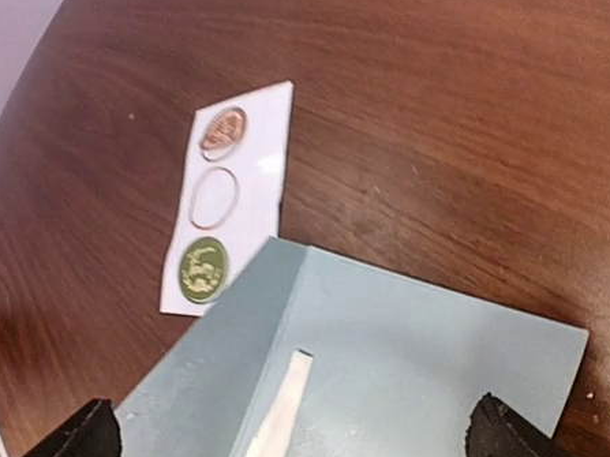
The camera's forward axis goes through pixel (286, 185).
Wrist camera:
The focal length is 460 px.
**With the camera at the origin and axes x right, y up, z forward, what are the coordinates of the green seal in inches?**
(-1.5, -1.4, 8.6)

